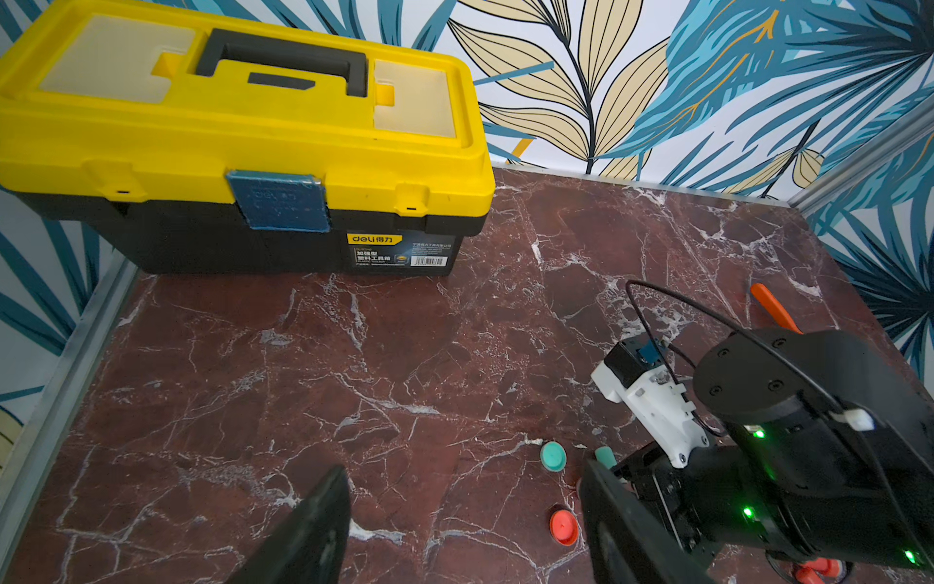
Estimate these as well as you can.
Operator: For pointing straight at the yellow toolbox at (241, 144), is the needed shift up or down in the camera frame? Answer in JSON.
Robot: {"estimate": "up"}
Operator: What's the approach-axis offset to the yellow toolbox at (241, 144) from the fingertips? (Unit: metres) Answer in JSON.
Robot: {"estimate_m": 0.19}
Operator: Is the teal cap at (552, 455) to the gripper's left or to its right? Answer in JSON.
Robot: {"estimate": "right"}
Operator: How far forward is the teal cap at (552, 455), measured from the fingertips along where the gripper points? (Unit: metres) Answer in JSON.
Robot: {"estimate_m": 0.17}
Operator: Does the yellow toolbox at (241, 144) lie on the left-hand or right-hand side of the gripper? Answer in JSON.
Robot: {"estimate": "left"}
